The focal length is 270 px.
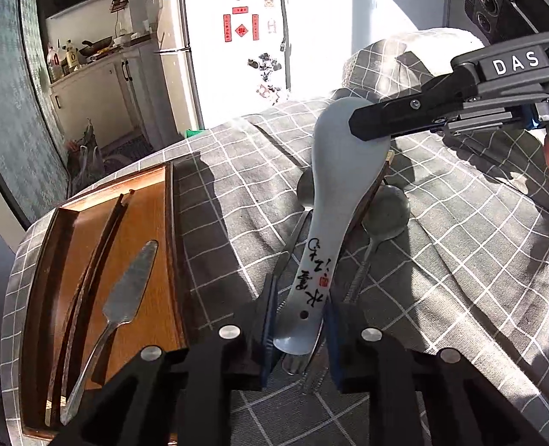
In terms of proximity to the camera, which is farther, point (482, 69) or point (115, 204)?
point (115, 204)

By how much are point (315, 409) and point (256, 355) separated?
9.1 cm

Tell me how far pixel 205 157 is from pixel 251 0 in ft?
2.302

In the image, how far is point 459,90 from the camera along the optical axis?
7.6 cm

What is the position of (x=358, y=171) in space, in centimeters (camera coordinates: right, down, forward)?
(4.2, -2.6, 12.7)

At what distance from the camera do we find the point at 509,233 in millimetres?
191

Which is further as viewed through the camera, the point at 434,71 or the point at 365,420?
the point at 434,71

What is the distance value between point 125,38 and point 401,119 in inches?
81.46

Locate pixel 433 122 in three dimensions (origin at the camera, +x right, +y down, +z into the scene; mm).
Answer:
(77, -49, 106)

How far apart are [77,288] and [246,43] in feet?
2.782

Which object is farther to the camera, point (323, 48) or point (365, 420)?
point (323, 48)

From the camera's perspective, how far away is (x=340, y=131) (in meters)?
0.130

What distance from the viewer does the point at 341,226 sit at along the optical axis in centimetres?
12.0

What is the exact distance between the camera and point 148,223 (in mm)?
240

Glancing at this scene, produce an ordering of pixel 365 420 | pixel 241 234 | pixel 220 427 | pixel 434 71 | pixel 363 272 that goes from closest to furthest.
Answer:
1. pixel 220 427
2. pixel 365 420
3. pixel 363 272
4. pixel 241 234
5. pixel 434 71

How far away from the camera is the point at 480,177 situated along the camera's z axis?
25.4cm

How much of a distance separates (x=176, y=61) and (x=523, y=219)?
2.932 feet

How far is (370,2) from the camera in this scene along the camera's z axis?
608mm

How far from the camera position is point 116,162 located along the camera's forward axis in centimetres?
155.3

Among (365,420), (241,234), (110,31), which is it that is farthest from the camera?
(110,31)

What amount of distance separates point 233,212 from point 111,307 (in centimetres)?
14.3

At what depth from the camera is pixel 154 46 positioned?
0.787 m

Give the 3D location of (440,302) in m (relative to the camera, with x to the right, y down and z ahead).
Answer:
(0.119, 0.060, 0.158)
